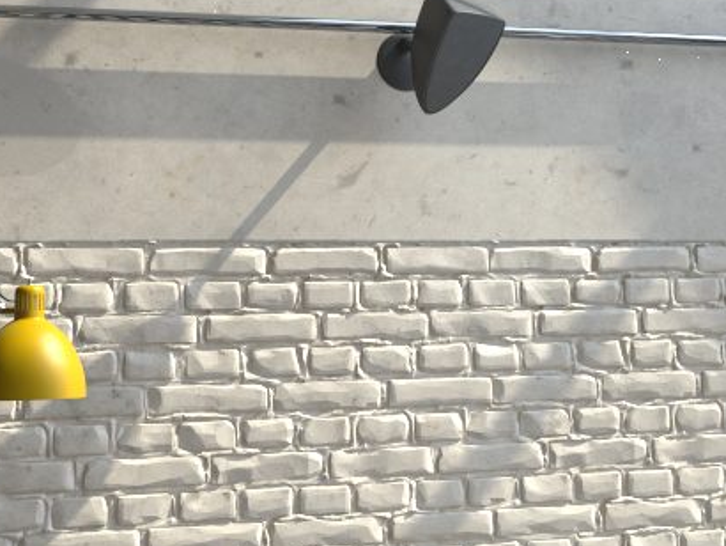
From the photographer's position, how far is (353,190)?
370 centimetres

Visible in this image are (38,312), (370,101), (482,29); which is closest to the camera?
(38,312)

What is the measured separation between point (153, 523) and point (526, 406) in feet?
2.98

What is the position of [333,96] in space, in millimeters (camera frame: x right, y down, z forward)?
(-70, -417, 3699)

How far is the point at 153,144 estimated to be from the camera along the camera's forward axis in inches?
141

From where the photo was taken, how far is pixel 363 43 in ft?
12.2

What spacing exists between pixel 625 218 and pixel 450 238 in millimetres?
459

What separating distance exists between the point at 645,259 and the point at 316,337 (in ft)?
2.80

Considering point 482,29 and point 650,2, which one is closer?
point 482,29

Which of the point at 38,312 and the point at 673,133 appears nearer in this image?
the point at 38,312

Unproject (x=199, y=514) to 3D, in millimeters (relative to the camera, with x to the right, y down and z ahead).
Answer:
(-360, 529, 3582)

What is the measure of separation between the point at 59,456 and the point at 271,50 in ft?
3.37

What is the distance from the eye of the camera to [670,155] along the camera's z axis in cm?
390

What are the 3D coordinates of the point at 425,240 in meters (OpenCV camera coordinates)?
(0.15, -0.08, 3.74)

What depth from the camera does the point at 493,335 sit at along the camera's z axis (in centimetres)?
377

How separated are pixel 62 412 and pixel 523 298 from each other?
1099 millimetres

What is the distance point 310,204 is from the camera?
3.67 m

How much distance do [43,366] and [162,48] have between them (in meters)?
1.08

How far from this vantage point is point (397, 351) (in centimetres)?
371

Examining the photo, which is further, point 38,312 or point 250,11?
point 250,11

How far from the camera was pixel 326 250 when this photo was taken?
368 cm

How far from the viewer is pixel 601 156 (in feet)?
12.7

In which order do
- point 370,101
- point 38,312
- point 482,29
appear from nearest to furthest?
point 38,312 → point 482,29 → point 370,101
